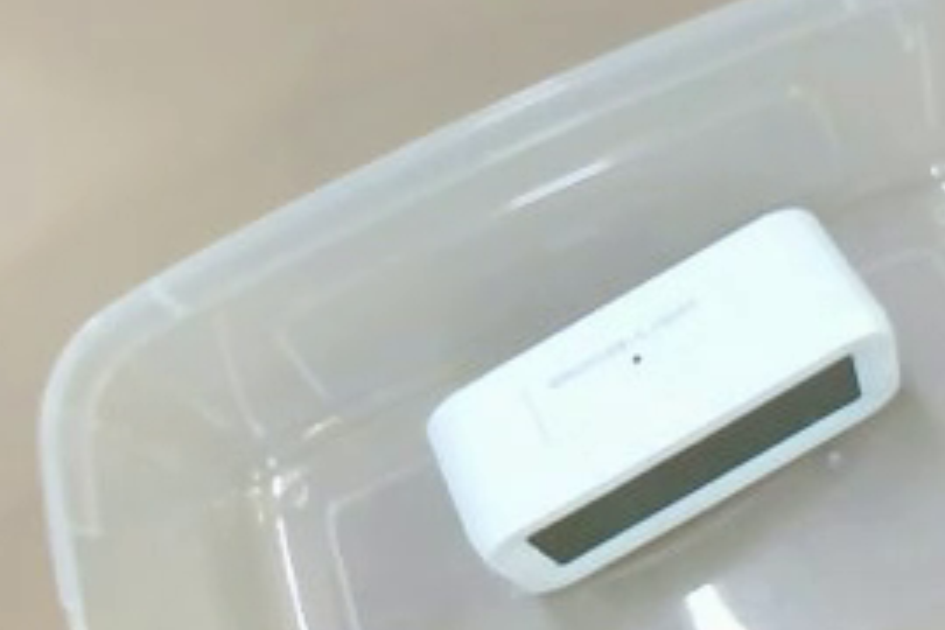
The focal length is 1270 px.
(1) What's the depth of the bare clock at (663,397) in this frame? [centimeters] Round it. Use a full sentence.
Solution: From the viewpoint of this photo, the bare clock at (663,397) is 35 centimeters away.
